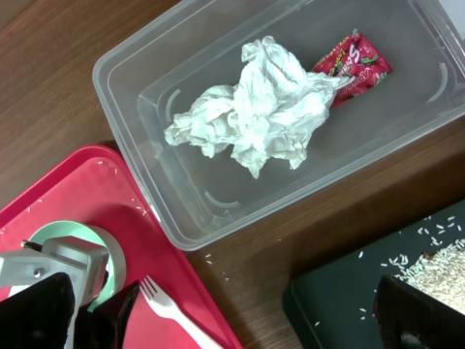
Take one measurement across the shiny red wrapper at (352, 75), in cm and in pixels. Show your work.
True size ~ 5.2 cm
Edge pixels: (331, 50), (365, 90)
Size in the image = sqrt((365 - 331)**2 + (90 - 50)**2) = 52 px
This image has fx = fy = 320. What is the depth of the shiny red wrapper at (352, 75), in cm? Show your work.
Distance = focal length * true size / size in the image = 320 * 5.2 / 52 = 32.0 cm
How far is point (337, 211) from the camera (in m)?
0.33
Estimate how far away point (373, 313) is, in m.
0.32
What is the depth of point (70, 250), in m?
0.21
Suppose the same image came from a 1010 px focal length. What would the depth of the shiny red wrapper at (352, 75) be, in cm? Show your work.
Distance = focal length * true size / size in the image = 1010 * 5.2 / 52 = 101.0 cm
